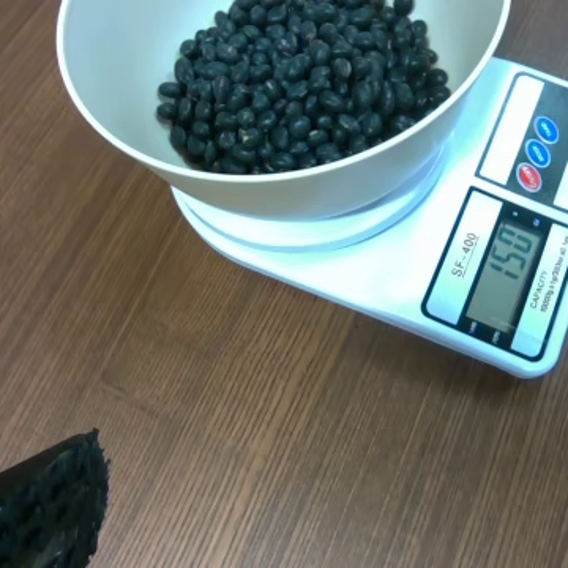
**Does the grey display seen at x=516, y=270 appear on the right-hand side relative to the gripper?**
yes

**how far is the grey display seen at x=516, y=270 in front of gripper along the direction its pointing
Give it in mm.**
139 millimeters

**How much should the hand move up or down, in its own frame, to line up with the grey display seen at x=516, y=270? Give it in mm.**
23 millimeters down

